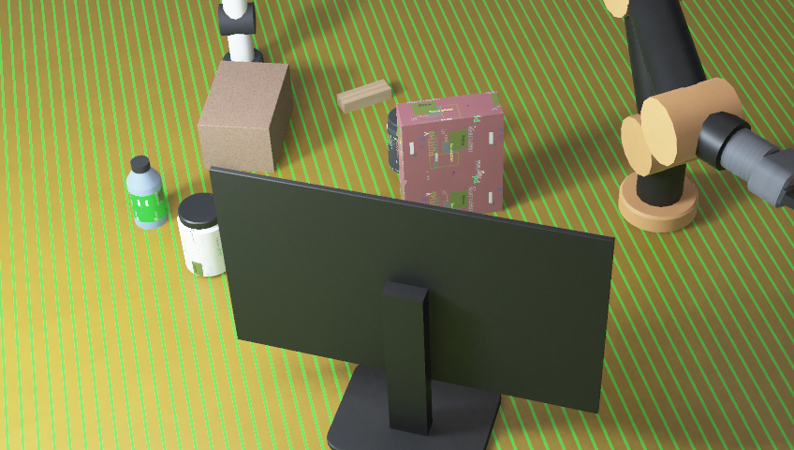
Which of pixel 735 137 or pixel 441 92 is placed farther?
pixel 441 92

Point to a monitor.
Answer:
[416,306]

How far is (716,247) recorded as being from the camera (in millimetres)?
2237

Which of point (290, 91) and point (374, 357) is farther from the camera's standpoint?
point (290, 91)

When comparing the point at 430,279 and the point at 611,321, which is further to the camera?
the point at 611,321

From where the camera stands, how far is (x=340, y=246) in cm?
180.2

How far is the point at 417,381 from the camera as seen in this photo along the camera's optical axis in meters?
1.897

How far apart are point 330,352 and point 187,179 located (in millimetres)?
579

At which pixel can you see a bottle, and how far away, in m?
(146, 194), 2.265 m

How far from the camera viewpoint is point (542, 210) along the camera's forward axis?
2.314 meters

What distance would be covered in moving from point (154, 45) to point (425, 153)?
0.734 meters

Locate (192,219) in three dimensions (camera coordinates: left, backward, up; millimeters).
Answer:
(311, -2156, 8)

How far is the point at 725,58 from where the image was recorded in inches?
102.04

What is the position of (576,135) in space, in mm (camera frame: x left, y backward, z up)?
(-310, -2449, 155)

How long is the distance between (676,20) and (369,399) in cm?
69.4

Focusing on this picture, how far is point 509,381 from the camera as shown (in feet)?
6.174

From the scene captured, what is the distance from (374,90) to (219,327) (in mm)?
591

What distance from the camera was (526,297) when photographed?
1.765 metres

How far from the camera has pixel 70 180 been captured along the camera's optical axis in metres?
2.413
